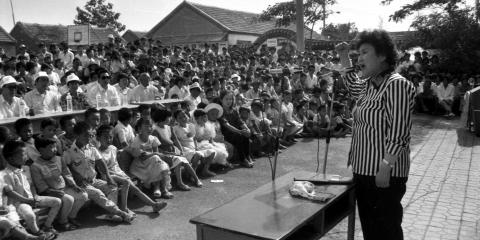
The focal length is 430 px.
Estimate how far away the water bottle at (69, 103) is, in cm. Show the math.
Endpoints: (68, 92), (69, 111)
Real span ~ 31.5 cm
Span in pixels = sqrt((69 - 68)**2 + (111 - 92)**2) = 19 px
Distance = focal length * real span / span in pixels = 430 * 31.5 / 19 = 712.9 cm
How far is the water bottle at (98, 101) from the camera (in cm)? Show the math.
Endpoints: (98, 92), (98, 108)
Real span ~ 32.2 cm
Span in pixels = 108 - 92 = 16 px
Distance = focal length * real span / span in pixels = 430 * 32.2 / 16 = 865.4 cm
